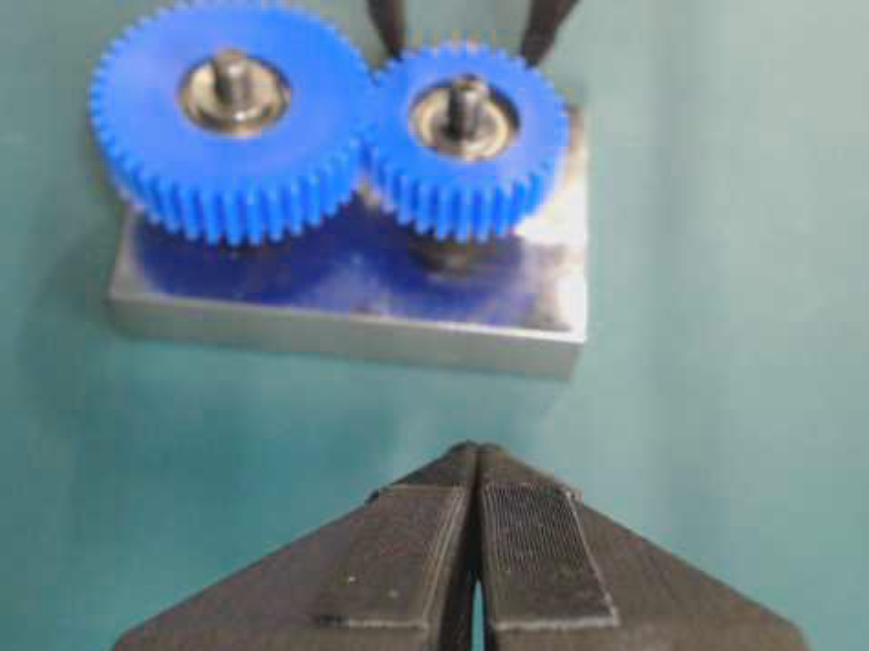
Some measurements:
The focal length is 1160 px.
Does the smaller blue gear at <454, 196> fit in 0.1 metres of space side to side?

Yes

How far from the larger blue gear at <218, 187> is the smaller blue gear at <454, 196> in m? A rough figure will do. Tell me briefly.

Estimated: 0.06 metres.

